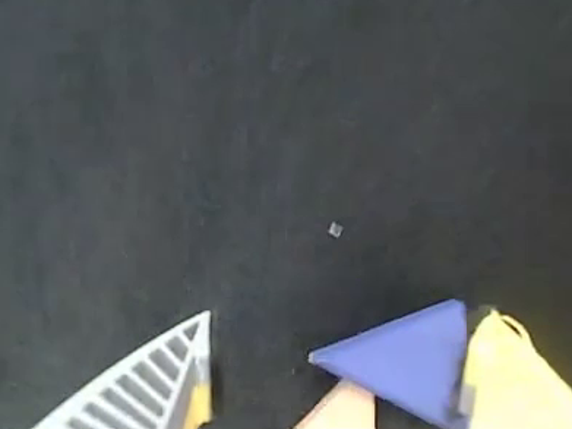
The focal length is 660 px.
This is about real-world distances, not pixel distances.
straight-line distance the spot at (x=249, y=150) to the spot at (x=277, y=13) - 40 millimeters
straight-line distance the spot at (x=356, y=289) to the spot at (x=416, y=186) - 35 millimeters
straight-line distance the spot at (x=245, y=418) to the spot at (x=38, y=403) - 60 millimeters
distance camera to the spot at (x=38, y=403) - 189 millimeters
